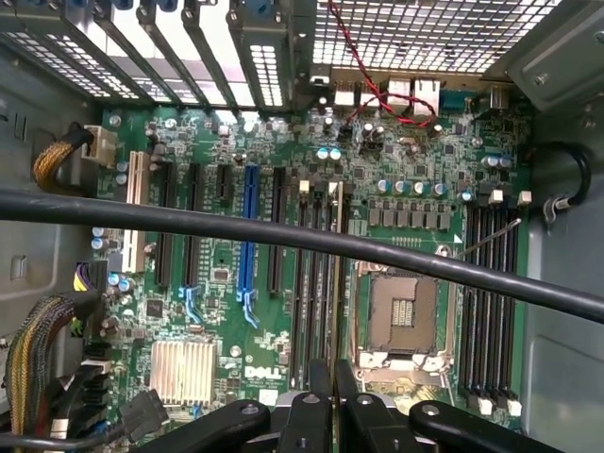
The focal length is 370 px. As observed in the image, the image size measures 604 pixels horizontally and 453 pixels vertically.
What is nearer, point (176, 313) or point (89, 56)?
point (89, 56)

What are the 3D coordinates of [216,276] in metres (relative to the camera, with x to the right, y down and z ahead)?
(-0.062, 0.033, 0.274)

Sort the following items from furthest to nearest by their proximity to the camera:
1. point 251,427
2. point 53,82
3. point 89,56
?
point 53,82, point 89,56, point 251,427

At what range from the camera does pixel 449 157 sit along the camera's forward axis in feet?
0.909

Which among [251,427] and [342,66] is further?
[342,66]

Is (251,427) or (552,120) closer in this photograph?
(251,427)

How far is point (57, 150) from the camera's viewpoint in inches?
8.18

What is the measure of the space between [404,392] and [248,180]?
0.634ft

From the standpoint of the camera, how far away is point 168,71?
0.221 m

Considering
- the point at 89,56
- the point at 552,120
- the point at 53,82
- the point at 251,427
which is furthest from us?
the point at 552,120

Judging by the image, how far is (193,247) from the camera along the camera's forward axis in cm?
27.0

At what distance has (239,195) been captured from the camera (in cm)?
27.6

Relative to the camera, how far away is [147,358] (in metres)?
0.274

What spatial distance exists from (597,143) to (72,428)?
36.5cm

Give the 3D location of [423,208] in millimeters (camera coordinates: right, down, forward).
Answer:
(91, -17, 276)

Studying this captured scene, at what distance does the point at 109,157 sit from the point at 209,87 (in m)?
0.092

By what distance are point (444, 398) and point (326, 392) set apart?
199 mm

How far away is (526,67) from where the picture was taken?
0.212 metres

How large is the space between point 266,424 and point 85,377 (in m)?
0.212

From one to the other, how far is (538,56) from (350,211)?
0.145 meters

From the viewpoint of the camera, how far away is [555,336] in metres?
0.244

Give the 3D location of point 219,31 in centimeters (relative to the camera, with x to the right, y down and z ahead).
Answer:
(-3.9, -9.6, 17.7)

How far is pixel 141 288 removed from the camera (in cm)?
27.4
